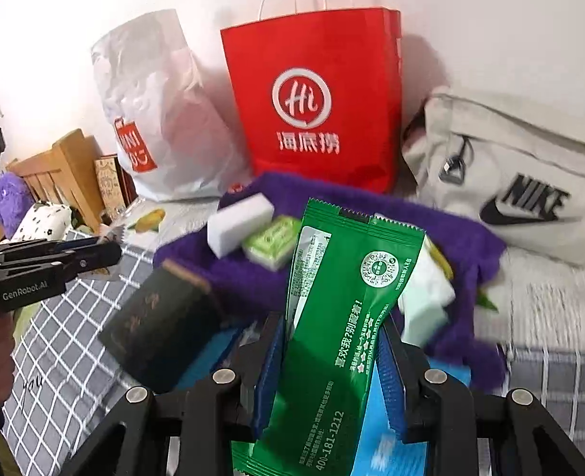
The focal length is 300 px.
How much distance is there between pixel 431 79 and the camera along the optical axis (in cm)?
37.5

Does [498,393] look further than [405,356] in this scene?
Yes

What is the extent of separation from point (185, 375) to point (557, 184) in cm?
47.3

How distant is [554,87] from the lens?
0.28 meters

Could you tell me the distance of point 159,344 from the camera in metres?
0.23

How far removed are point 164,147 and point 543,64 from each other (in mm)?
601

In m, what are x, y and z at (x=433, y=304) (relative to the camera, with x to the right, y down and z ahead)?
(0.108, 0.052, 0.205)

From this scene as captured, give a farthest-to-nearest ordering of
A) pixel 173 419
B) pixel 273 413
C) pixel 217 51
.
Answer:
pixel 217 51
pixel 273 413
pixel 173 419

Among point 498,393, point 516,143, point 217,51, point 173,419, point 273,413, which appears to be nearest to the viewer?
point 173,419

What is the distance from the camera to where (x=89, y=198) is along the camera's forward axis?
0.84m

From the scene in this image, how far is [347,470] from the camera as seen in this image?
0.08 m

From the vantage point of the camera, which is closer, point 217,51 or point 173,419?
point 173,419

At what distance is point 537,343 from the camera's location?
21.1 centimetres

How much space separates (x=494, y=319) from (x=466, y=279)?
5.7 centimetres

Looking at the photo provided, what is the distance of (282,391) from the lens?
100 mm

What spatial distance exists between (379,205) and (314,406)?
0.32m

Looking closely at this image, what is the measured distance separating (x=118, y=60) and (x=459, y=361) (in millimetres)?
548

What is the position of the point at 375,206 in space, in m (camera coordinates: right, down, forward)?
(0.109, -0.042, 0.378)

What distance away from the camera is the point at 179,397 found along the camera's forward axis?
72mm

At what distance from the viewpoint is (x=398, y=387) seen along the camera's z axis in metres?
0.07

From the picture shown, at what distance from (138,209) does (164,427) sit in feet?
1.79

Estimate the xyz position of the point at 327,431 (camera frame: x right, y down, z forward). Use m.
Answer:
(0.011, 0.070, 0.090)

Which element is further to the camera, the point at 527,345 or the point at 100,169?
the point at 100,169
